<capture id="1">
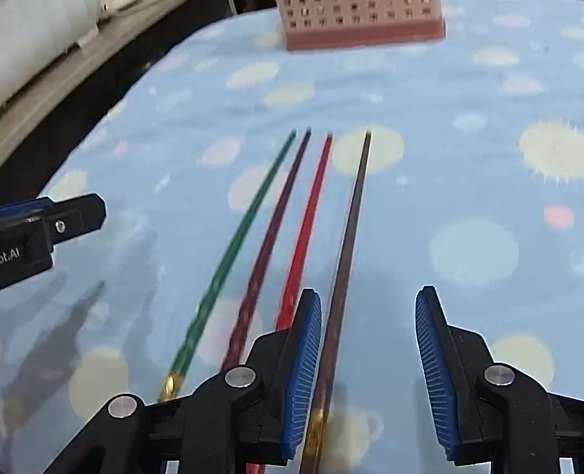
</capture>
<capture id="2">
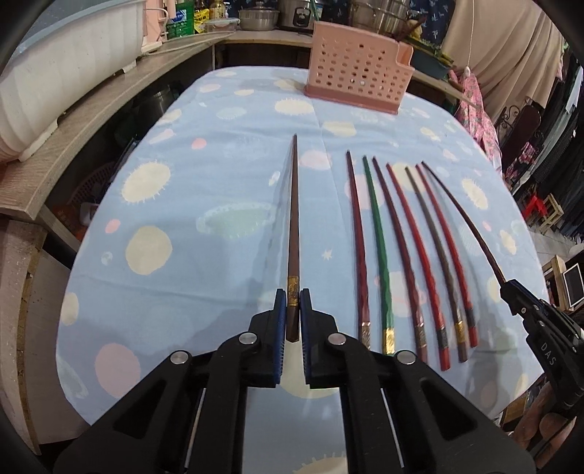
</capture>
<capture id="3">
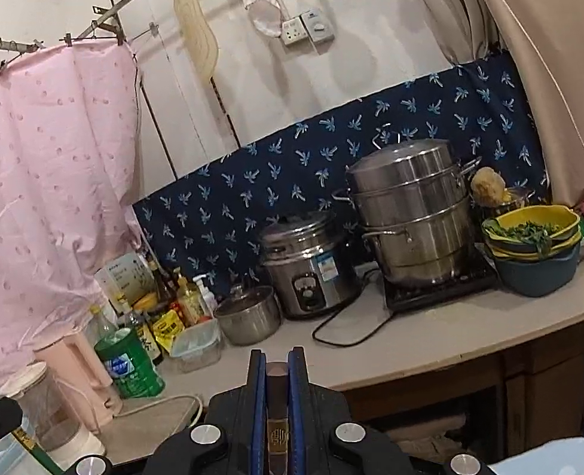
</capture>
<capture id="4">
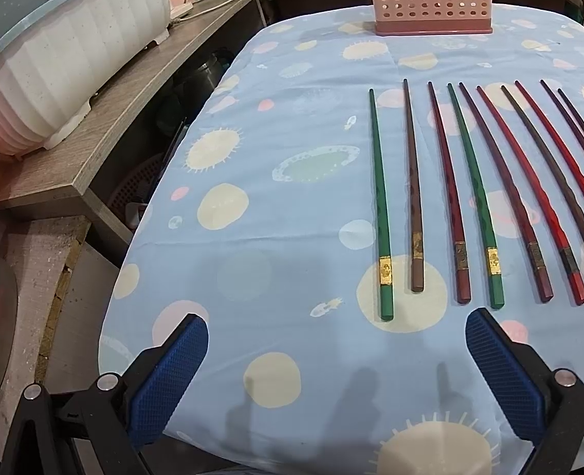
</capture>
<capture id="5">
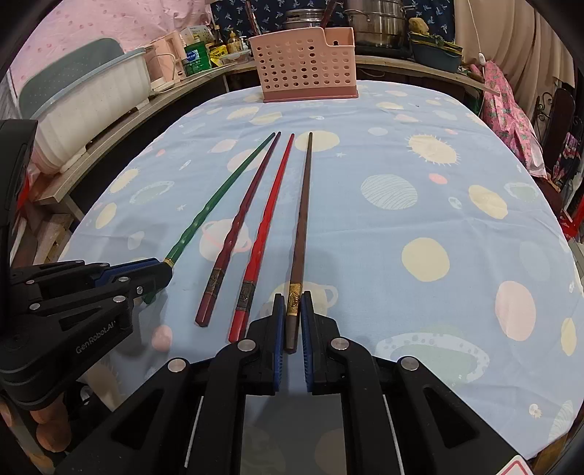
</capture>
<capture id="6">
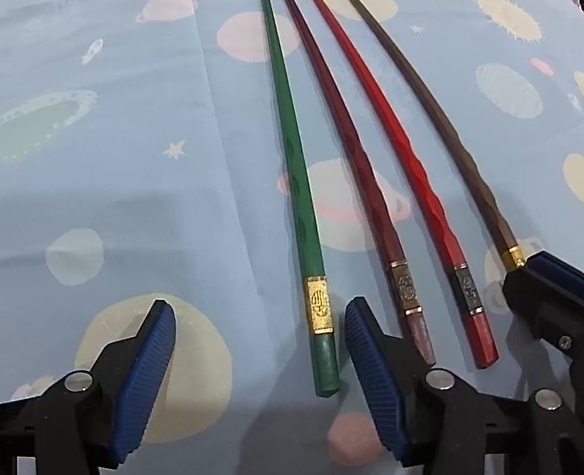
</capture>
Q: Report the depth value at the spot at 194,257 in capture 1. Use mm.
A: about 260 millimeters
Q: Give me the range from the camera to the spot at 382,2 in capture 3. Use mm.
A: about 1109 millimeters
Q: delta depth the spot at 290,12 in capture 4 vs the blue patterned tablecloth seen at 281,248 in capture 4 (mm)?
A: about 618 millimeters
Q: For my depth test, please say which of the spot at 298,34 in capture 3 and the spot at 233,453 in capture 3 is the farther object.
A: the spot at 298,34 in capture 3
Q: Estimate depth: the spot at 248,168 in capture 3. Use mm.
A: about 1227 millimeters
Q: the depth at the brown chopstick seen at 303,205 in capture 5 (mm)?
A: about 178 millimeters
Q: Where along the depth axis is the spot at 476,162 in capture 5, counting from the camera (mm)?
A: about 190 millimeters
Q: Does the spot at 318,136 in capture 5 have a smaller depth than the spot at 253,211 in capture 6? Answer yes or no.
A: no
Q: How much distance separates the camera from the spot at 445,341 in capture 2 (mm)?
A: about 148 millimeters
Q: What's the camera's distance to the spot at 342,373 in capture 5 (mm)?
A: about 64 millimeters
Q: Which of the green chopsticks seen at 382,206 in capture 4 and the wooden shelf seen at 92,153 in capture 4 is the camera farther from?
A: the wooden shelf
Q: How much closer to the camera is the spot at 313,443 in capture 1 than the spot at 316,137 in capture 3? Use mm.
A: 994 millimeters
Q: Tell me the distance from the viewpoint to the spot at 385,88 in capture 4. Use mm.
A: about 301 millimeters
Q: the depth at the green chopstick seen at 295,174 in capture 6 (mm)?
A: about 154 millimeters
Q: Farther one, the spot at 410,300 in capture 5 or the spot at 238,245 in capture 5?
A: the spot at 238,245 in capture 5
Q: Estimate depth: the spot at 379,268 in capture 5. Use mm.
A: about 136 millimeters
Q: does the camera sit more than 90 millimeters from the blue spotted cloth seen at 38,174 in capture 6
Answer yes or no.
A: yes
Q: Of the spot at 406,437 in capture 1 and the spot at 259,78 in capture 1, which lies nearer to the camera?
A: the spot at 406,437 in capture 1
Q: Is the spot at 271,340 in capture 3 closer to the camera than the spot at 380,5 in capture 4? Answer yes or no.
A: no
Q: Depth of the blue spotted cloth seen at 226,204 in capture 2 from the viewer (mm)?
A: about 202 millimeters
